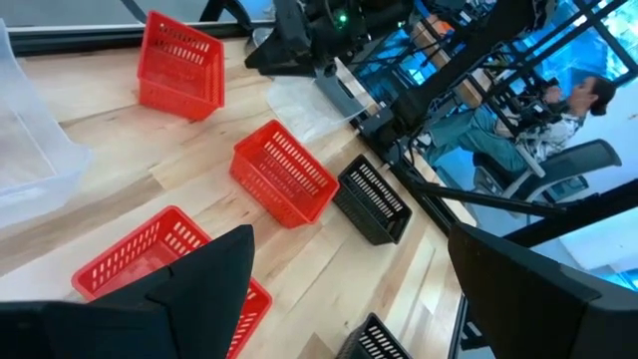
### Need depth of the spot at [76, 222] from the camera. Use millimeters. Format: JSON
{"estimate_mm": 325}

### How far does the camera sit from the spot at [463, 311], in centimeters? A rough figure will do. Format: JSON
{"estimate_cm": 67}

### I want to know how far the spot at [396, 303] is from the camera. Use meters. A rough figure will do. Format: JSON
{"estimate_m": 0.56}

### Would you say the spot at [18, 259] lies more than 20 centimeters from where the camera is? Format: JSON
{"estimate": true}

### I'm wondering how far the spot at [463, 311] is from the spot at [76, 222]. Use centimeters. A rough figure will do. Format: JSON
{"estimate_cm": 68}

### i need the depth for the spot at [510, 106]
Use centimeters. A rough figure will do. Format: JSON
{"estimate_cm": 216}

